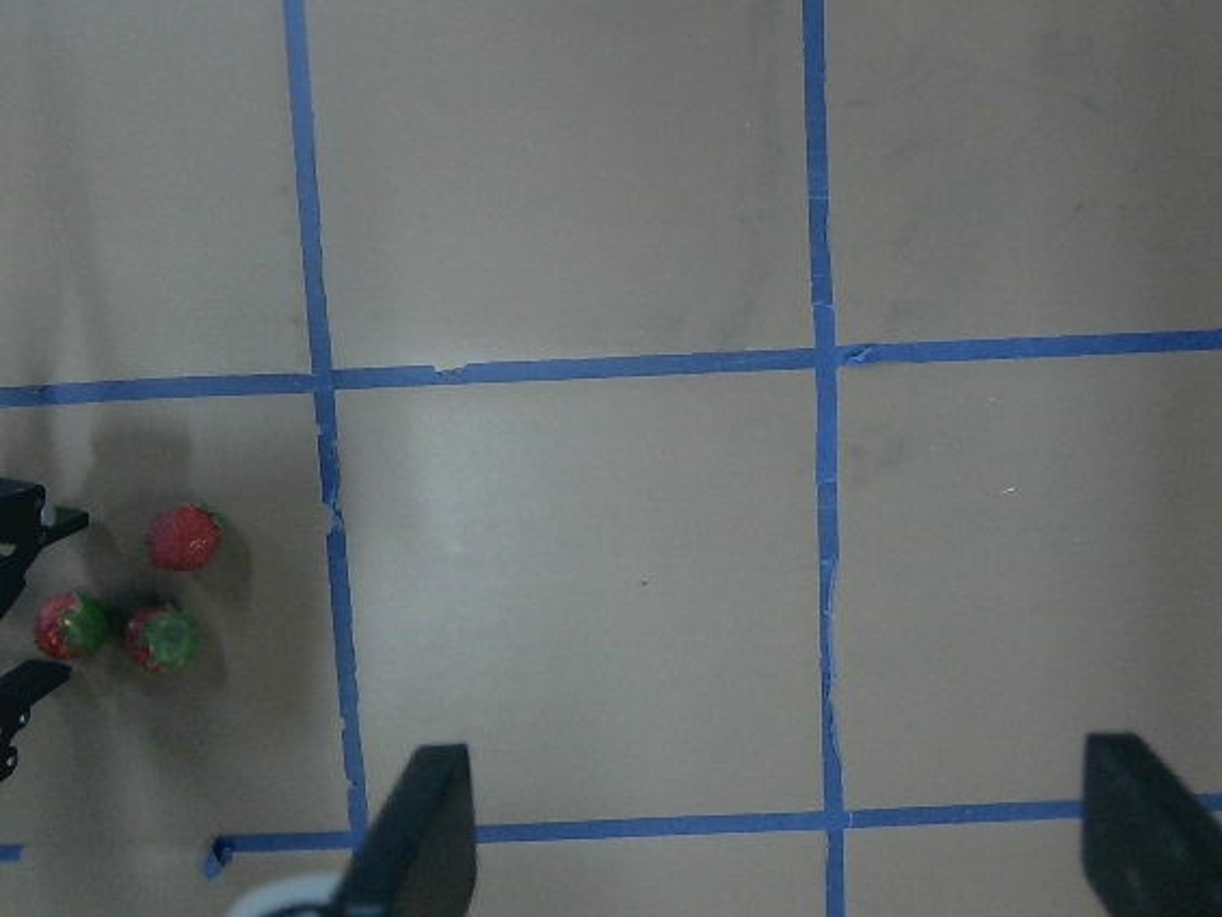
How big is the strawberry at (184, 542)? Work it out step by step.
Physical size ≈ 3.0 cm
Opposite edges: (184, 504), (184, 569)
Size in pixels = 569 − 504 = 65 px
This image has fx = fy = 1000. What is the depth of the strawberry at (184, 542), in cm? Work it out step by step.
Depth = focal length × physical size ÷ size in pixels = 1000 × 3.0 ÷ 65 = 46.2 cm
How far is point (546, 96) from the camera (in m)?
0.472
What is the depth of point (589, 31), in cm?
46.9
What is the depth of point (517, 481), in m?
0.491
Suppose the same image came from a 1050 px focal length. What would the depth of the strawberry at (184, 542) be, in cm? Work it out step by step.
Depth = focal length × physical size ÷ size in pixels = 1050 × 3.0 ÷ 65 = 48.5 cm
